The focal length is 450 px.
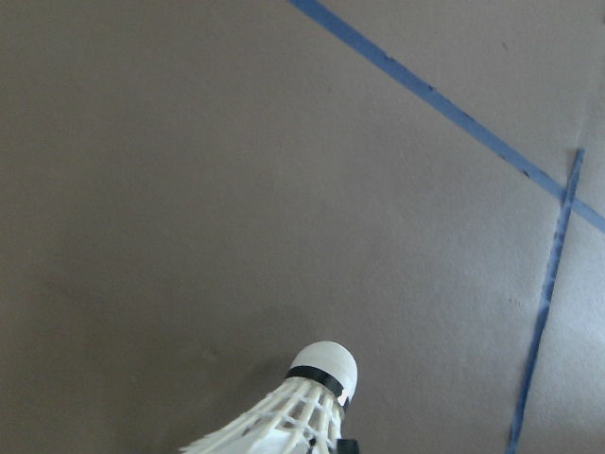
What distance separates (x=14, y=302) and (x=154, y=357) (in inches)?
2.03

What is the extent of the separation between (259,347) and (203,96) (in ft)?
0.35

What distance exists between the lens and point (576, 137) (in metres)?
0.30

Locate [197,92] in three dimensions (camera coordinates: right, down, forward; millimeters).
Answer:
(-43, -58, 181)

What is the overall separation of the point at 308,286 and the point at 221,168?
0.07 m

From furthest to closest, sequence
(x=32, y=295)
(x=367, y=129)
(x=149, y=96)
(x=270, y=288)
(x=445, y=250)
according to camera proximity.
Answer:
(x=445, y=250), (x=367, y=129), (x=270, y=288), (x=149, y=96), (x=32, y=295)

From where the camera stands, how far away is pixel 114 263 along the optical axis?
0.540ft

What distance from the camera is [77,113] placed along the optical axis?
0.16 metres

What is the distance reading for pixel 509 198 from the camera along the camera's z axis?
271mm

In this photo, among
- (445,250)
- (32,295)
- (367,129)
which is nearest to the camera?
(32,295)

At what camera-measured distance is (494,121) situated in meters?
0.27

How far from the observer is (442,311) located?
9.52 inches

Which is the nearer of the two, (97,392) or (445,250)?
(97,392)

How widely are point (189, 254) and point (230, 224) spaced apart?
0.02m

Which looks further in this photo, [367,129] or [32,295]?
[367,129]

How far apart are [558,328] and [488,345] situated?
0.07 m

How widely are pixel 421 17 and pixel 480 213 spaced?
4.47 inches

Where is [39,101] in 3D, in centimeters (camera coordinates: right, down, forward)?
(-9.2, -4.7, 15.5)

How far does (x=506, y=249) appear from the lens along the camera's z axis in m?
0.27

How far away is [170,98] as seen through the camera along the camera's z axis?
176mm

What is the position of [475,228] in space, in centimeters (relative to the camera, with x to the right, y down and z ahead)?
(9.9, -0.4, 25.5)

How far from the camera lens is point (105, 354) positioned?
16.2 cm

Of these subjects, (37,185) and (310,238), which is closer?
(37,185)
